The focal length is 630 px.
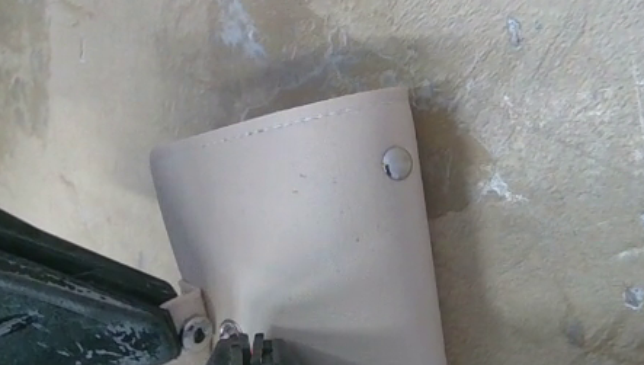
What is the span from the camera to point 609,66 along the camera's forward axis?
0.117 m

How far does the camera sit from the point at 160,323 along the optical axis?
5.90 inches

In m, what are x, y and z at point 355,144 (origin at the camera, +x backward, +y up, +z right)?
(-0.133, 0.008, 0.006)

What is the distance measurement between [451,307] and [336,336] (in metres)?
0.028

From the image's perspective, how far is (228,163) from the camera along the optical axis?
14.8 centimetres

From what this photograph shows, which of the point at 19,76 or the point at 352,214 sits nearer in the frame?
the point at 352,214

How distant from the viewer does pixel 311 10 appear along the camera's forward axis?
0.542ft

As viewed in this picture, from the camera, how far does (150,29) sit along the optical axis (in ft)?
0.722

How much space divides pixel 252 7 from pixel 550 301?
0.111m

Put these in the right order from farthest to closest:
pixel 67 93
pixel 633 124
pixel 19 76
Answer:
pixel 19 76 → pixel 67 93 → pixel 633 124

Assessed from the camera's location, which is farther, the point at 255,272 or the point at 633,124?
the point at 255,272

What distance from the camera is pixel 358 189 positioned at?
0.439 ft

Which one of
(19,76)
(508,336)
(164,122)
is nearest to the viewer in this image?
(508,336)

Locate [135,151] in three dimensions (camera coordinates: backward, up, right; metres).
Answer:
(-0.238, 0.012, -0.072)

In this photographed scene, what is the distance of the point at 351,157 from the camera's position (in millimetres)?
133

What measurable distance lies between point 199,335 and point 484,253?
7.4cm

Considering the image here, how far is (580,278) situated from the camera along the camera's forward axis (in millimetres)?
124

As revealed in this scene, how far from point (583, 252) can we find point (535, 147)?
2.2cm

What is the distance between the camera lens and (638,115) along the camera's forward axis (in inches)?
4.49

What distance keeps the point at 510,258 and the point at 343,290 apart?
35mm

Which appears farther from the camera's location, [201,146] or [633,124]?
[201,146]

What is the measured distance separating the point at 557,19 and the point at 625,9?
1.2 centimetres

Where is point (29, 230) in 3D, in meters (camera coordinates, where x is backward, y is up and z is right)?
(-0.154, -0.012, -0.075)
